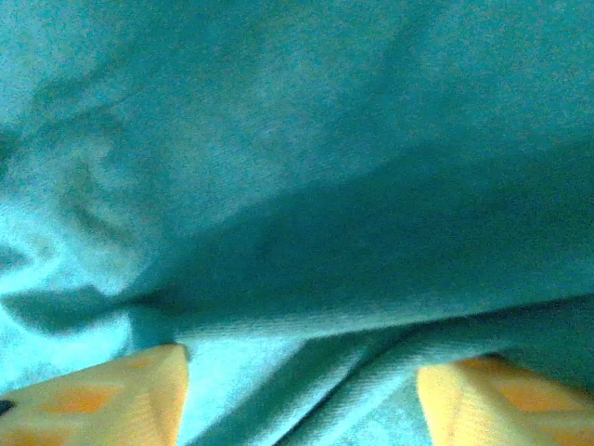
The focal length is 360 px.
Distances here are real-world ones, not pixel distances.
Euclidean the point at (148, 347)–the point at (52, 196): 2 in
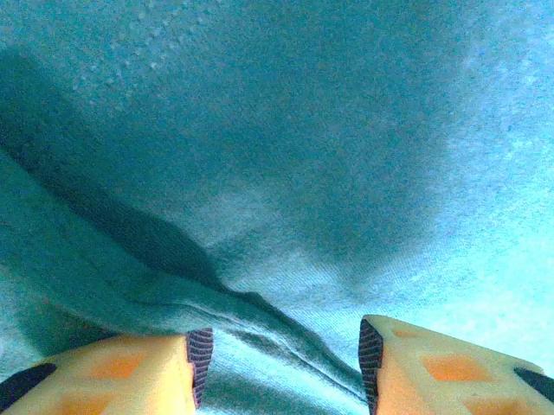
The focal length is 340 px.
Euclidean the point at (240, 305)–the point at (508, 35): 4 in
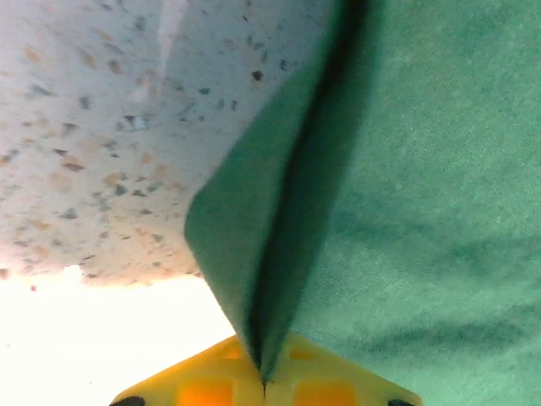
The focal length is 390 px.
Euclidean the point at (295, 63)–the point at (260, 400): 3 in
